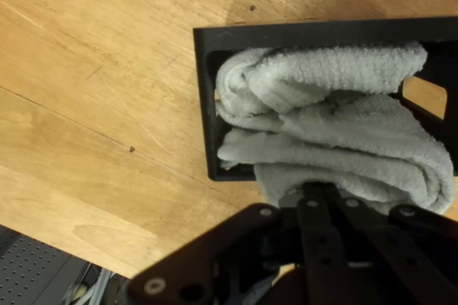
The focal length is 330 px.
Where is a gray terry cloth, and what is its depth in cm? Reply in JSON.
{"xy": [348, 140], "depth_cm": 14.8}
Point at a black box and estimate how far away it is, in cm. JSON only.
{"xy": [453, 37], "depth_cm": 14.8}
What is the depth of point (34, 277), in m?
0.932
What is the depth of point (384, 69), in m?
0.156
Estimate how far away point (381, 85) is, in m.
0.161
